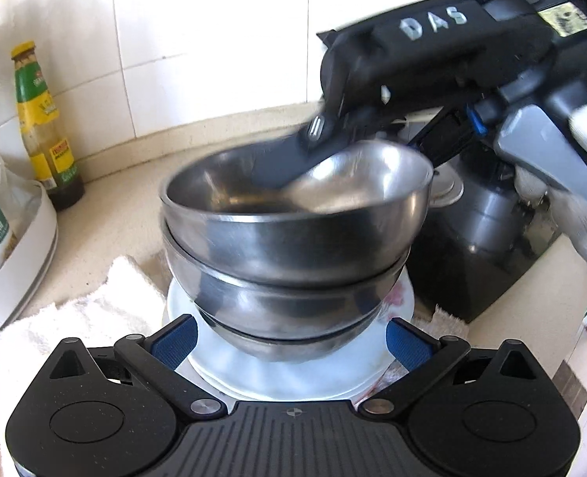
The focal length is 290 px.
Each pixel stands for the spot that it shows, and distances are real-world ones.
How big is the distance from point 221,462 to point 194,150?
52.3cm

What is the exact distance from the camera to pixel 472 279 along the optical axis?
245mm

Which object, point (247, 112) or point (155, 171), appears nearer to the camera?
point (155, 171)

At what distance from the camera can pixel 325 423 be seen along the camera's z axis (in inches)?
2.08

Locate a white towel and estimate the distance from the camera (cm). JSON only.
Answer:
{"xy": [83, 324], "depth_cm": 20.1}

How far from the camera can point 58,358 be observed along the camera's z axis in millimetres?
65

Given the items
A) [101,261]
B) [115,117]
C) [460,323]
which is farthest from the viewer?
[115,117]

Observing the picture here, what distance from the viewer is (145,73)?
39.8 centimetres

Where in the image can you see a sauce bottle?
(44, 143)

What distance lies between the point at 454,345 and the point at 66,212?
0.513 m

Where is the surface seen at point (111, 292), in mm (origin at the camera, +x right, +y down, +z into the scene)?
(-160, 45, 218)

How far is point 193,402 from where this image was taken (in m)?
0.060

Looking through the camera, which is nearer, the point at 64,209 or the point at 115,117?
the point at 64,209

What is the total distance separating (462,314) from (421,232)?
10.7cm

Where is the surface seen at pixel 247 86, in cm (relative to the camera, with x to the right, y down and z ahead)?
(-8.8, -29.0, 50.0)

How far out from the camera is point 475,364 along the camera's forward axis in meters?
0.075

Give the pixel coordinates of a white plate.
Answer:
(279, 375)

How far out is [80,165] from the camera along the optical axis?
1.375 ft

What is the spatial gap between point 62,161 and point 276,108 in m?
0.412

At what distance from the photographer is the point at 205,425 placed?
51 millimetres
